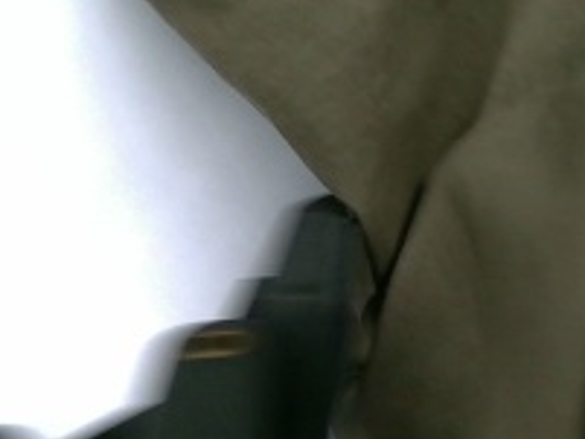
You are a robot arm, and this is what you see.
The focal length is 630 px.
- Estimate the extra distance from the camera to point (237, 109) compared with point (205, 289). Answer in centimetres.
- by 2.5 cm
- Estimate the camera's range to point (277, 187). Answer in centimetres.
- Around 17.6 cm.
- in the picture how much farther away point (103, 77) is than point (222, 260)
Answer in centimetres.
- 3.8 cm farther.
- What's nearer the camera in this picture, point (152, 155) or point (205, 303)?
- Point (205, 303) is closer to the camera.
- I'd like to know the distance between point (103, 77) and point (222, 260). Answer in centimetres.
- Roughly 7.7 cm in a straight line.
- If you measured straight from point (205, 303) to point (277, 187) with a ruler, what would you get in centimetres?
- I'd say 3.7 cm.
